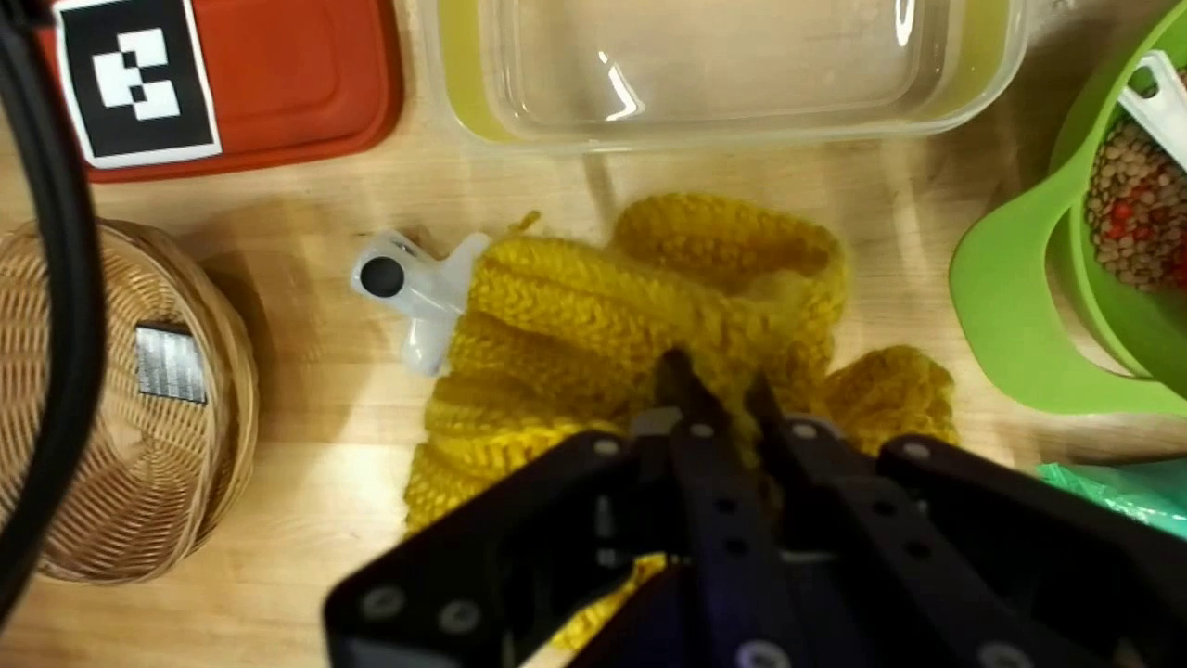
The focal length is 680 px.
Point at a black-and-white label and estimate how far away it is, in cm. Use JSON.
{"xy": [170, 363], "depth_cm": 38.9}
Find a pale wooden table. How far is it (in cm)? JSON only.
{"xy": [312, 506], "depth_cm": 45.1}
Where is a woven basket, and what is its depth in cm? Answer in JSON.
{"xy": [223, 398], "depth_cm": 35.9}
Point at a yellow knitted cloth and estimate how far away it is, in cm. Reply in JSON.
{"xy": [574, 320], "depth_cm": 17.9}
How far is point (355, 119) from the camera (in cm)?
37.4
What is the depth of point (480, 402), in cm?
18.0
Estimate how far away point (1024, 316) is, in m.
0.26
